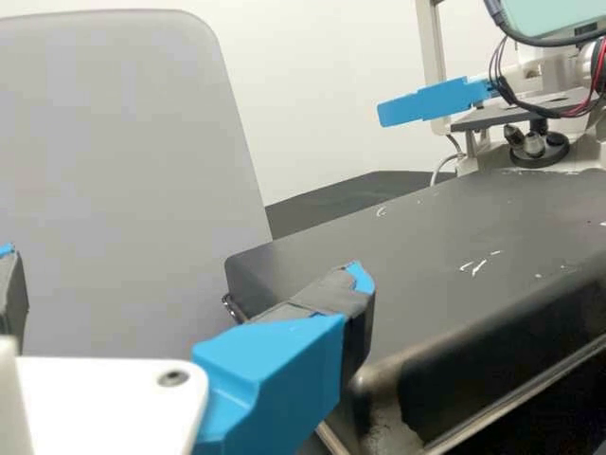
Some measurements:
Please report the distance between the lens and the spot at pixel (x=186, y=199).
A: 43.6 centimeters
B: 80.1 centimeters
C: 147.3 centimeters
D: 270.9 centimeters
Answer:
A
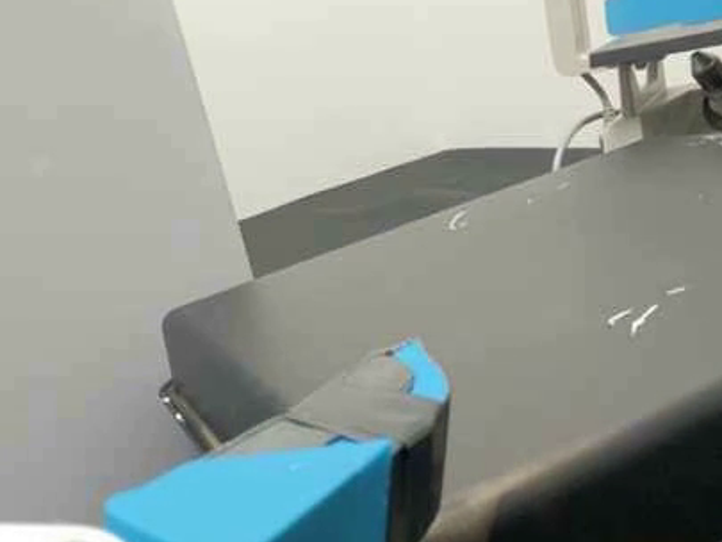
Please report the distance between the lens and the spot at pixel (x=505, y=409).
A: 14.8 centimeters
B: 24.8 centimeters
Answer:
B
